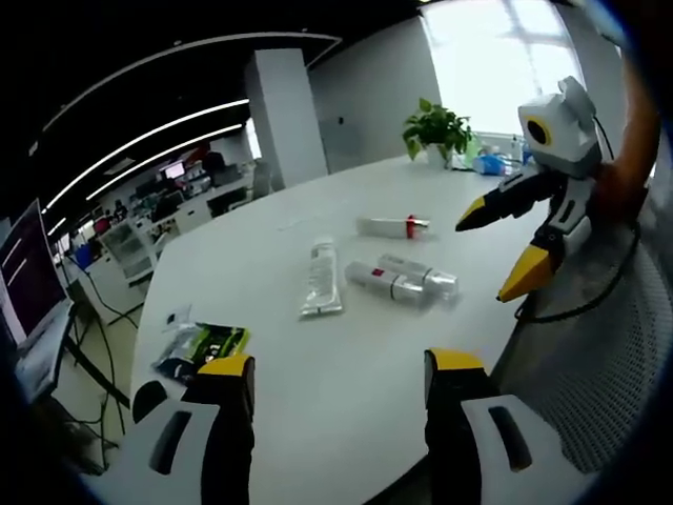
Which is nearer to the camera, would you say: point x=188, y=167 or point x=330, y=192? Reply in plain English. Point x=330, y=192 is closer to the camera.
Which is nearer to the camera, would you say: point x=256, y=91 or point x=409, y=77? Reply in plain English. Point x=409, y=77 is closer to the camera.
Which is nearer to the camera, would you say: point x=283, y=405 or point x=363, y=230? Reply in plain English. Point x=283, y=405 is closer to the camera.
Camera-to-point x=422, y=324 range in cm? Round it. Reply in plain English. It's 24 centimetres away.
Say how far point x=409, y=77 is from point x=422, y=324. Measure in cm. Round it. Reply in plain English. Straight line: 289 centimetres.
